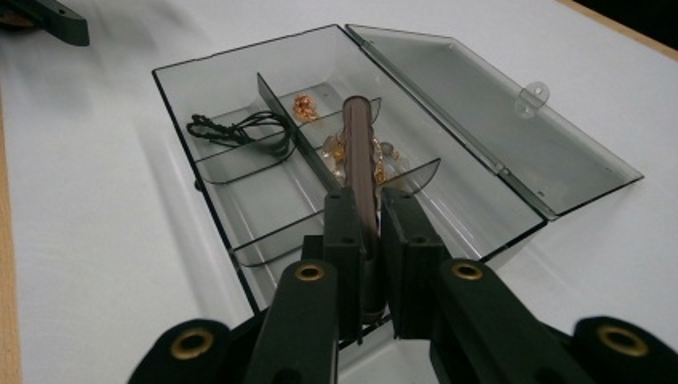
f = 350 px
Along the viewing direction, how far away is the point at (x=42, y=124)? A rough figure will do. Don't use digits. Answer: Two hundred twenty-nine millimetres.
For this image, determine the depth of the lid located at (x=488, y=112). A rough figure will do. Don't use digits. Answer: Two hundred fifty-seven millimetres.
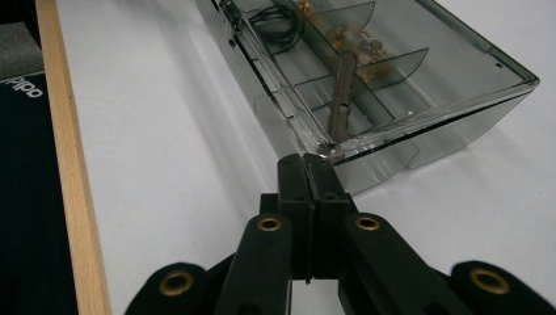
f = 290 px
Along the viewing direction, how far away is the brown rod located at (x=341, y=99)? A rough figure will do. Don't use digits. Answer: One hundred fifty-seven millimetres.
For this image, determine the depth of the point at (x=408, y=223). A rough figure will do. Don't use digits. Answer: One hundred forty-four millimetres.
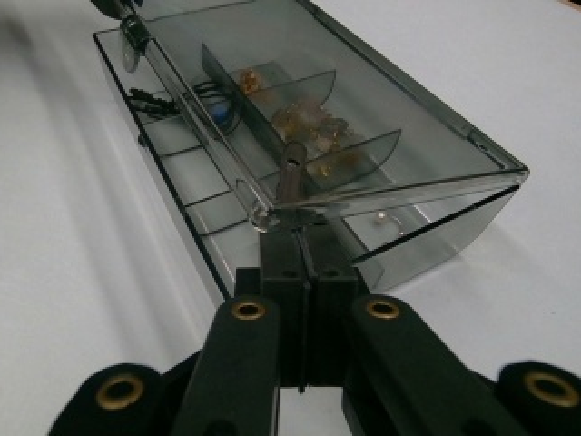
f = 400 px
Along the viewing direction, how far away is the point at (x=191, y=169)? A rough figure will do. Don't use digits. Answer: Two hundred six millimetres.
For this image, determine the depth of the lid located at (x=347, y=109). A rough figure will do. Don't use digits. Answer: Two hundred thirty-three millimetres.
